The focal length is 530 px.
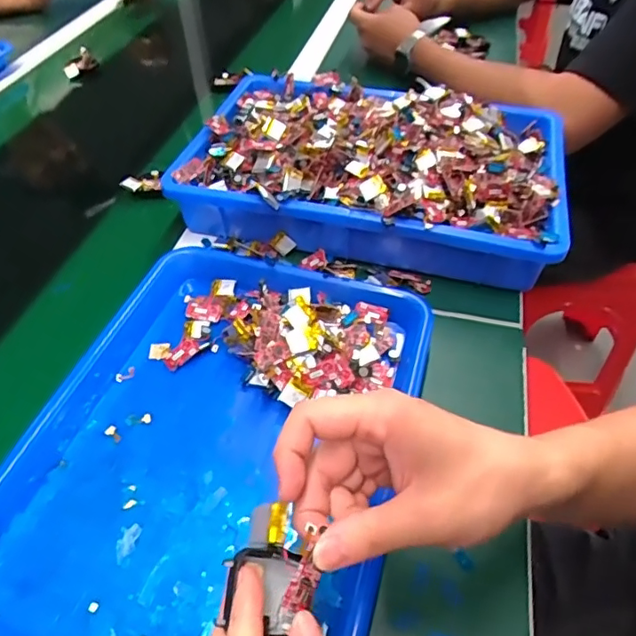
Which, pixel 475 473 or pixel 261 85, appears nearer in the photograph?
pixel 475 473

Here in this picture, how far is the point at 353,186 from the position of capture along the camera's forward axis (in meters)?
0.485

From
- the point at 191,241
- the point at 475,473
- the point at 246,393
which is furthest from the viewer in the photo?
the point at 191,241

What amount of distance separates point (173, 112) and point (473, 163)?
4.006ft

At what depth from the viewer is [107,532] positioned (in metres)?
0.337

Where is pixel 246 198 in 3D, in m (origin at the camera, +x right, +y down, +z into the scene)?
(-0.064, -0.107, 0.477)

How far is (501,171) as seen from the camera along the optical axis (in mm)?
478

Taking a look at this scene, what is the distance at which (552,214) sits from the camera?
471 mm

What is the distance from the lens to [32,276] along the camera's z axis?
151.2 cm

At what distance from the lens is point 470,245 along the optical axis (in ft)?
1.479

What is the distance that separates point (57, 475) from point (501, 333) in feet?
1.208

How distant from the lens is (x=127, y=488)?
1.173 feet

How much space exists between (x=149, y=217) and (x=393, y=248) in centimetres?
29.1

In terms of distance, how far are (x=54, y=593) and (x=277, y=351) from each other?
8.08 inches

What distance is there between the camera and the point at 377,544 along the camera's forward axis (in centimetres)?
24.2

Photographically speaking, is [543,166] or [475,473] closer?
[475,473]

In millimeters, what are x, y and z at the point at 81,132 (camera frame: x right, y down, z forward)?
(-673, -527, 1509)

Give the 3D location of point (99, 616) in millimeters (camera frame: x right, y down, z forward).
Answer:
(-126, 171, 305)

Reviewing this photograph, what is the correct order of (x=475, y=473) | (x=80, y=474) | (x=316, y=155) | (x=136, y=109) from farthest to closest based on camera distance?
1. (x=136, y=109)
2. (x=316, y=155)
3. (x=80, y=474)
4. (x=475, y=473)

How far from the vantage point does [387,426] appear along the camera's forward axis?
0.247 meters

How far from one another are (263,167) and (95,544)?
0.342 meters

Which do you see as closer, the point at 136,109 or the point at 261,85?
the point at 261,85

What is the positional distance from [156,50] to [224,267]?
2.400 ft
